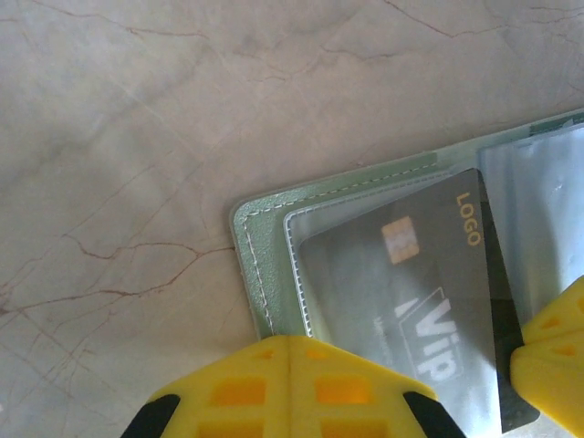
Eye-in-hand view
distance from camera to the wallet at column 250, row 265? 90 mm
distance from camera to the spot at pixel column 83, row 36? 71 mm
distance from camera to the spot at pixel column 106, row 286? 78 mm
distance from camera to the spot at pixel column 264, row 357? 77 mm
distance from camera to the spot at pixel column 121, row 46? 74 mm
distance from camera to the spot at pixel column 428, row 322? 103 mm
